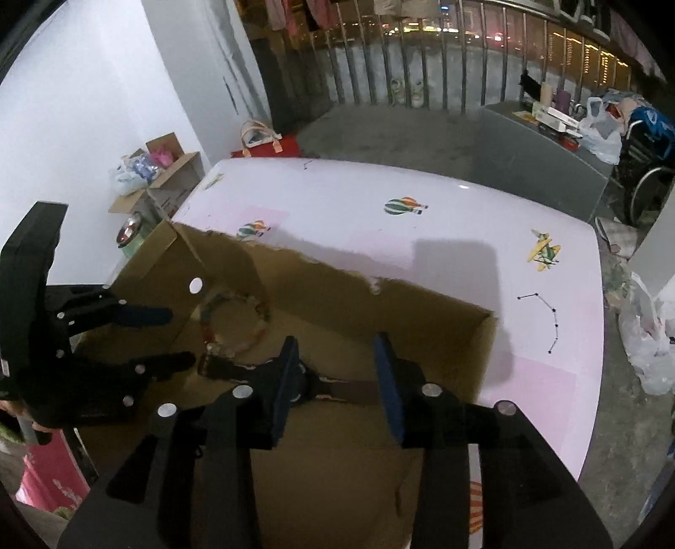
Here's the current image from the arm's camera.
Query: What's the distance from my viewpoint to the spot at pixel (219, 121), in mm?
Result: 993 millimeters
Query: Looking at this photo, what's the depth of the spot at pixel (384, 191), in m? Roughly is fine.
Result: 0.34 meters
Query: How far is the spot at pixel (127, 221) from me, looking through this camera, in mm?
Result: 959 millimeters
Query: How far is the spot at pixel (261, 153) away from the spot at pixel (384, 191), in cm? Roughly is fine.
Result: 98 centimeters
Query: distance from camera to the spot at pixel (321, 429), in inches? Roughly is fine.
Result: 7 inches
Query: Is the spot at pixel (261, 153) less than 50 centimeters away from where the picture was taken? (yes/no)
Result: No
